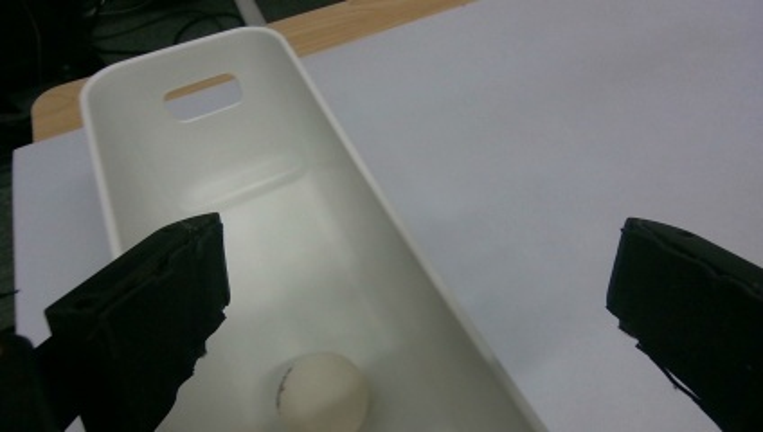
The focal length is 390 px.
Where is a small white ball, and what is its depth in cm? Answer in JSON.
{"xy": [321, 393], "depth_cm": 16.5}
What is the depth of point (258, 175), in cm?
26.2
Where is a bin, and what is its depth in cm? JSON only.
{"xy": [269, 180], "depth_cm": 26.2}
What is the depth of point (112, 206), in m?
0.145
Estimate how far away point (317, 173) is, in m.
0.262
